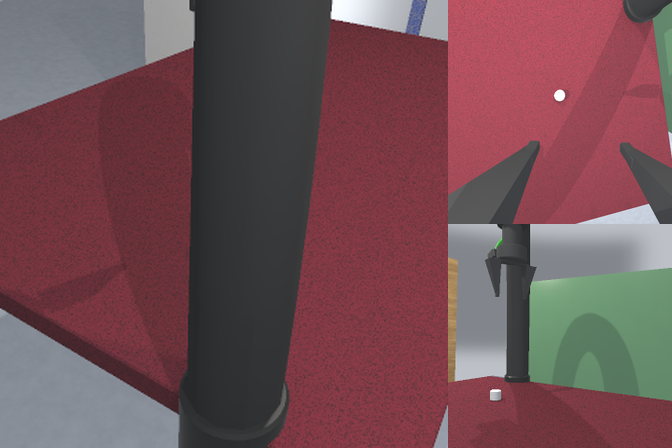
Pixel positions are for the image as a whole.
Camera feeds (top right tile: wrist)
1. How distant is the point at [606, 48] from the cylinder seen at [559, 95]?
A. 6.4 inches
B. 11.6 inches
A.
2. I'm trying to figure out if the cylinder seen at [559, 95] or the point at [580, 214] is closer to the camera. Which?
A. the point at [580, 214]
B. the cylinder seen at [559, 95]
B.
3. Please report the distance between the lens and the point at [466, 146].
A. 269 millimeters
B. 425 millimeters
B.
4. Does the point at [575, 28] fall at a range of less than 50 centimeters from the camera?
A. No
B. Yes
B.
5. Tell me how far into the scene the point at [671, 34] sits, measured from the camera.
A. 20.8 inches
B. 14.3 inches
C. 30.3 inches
A.
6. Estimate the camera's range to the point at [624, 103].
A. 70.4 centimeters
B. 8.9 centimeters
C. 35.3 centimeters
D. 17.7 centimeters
C.
